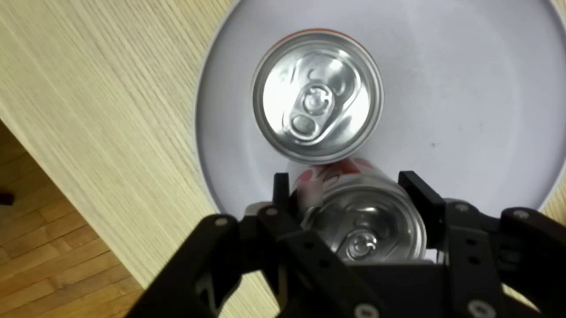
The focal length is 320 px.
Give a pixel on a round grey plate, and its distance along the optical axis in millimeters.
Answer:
(451,88), 227 millimeters

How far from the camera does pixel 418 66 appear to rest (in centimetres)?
22.4

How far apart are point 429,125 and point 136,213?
0.240 m

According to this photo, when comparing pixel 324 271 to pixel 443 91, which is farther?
pixel 443 91

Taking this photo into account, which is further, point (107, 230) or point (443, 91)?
point (107, 230)

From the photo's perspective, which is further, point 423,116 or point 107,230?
point 107,230

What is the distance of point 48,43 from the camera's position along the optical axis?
0.231 meters

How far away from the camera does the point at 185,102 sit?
0.239 m

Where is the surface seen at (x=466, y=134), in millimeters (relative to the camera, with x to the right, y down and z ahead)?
(132, -16, 236)

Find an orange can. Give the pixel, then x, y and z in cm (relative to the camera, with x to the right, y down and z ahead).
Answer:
[317, 97], at (1.3, -2.4, 13.2)

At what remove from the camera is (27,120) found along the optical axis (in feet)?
0.810

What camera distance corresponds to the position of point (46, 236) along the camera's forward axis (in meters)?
1.109

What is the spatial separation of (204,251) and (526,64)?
0.786ft

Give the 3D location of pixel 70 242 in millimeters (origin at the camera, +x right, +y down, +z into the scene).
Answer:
(-744, 301, 1112)

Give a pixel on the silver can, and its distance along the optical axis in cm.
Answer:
[367,221], 14.0 cm

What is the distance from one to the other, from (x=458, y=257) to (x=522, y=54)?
0.643 ft

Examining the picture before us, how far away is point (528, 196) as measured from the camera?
24.1cm

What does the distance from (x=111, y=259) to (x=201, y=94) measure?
44.69 inches

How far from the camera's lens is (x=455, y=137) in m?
0.237

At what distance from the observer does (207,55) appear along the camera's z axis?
0.213 meters
